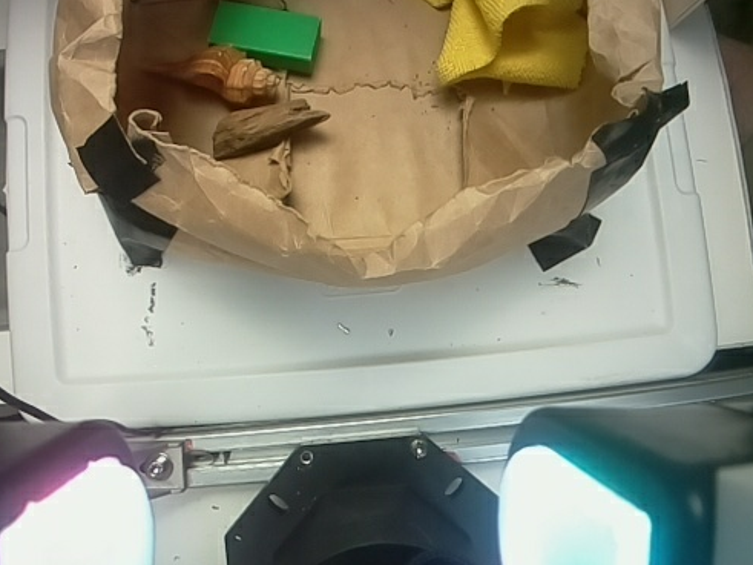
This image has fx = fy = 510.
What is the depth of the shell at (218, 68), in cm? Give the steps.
Actual span ≈ 2.6 cm
Opposite edges: (210, 89), (228, 47)
Span in pixels = √((228 − 210)² + (89 − 47)²) = 46 px
Distance = focal length × actual span ÷ span in pixels = 510 × 2.6 ÷ 46 = 28.8 cm
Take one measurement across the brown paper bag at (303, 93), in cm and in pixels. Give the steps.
Actual span ≈ 22.2 cm
Opposite edges: (52, 93), (644, 93)
Span in pixels = 644 − 52 = 592 px
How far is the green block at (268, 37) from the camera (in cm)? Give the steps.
Actual span ≈ 6.4 cm
Opposite edges: (211, 26), (317, 47)
Span in pixels = √((317 − 211)² + (47 − 26)²) = 108 px
Distance = focal length × actual span ÷ span in pixels = 510 × 6.4 ÷ 108 = 30.2 cm
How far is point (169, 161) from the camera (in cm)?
17.2
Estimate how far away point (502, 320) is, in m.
0.29
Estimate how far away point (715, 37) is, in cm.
30.4
